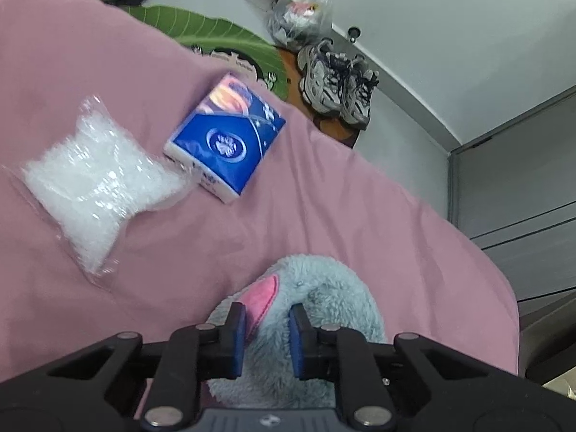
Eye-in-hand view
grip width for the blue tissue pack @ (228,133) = 5 cm
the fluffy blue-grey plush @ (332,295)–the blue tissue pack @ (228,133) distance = 11 cm
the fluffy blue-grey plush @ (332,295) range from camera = 15 cm
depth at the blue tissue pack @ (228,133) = 20 cm
